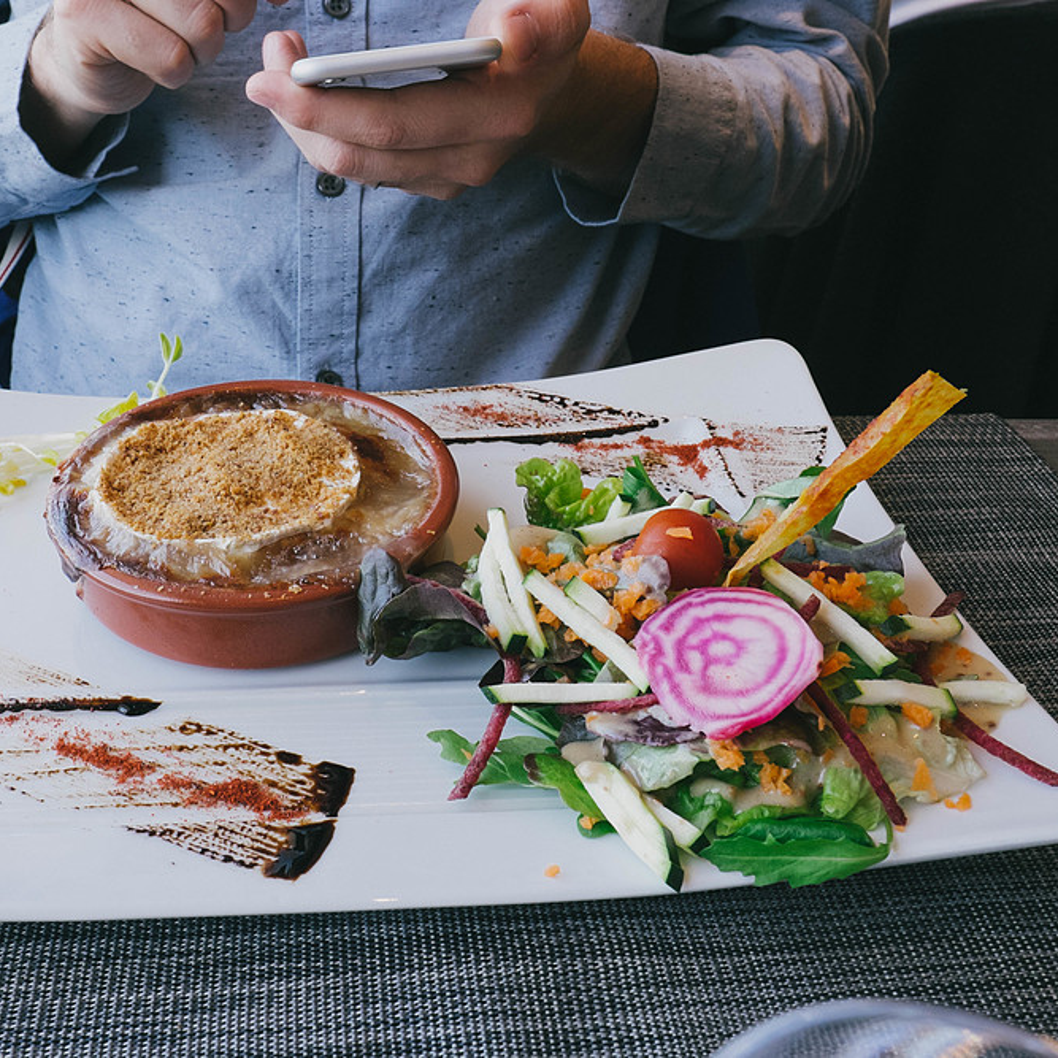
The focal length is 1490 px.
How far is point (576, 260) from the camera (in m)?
1.004
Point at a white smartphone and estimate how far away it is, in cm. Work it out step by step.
Pixel: (397, 61)
Opposite edges: (289, 73), (503, 48)
Apparent size = √((503 − 289)² + (73 − 48)²) = 215 px
Real size ≈ 10.0 cm
Distance from the camera = focal length × real size ÷ apparent size = 1490 × 10.0 ÷ 215 = 69.3 cm
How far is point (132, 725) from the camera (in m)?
0.714
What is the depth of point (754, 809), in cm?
61.7
